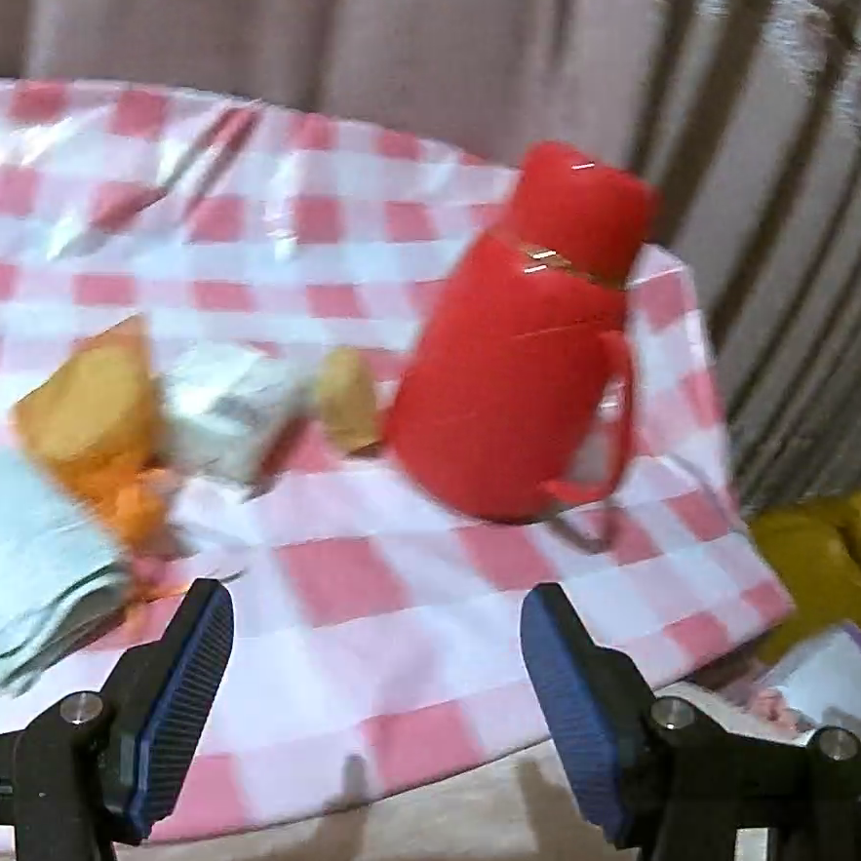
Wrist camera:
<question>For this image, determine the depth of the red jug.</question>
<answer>~320 millimetres</answer>
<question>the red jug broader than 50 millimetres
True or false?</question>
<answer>True</answer>
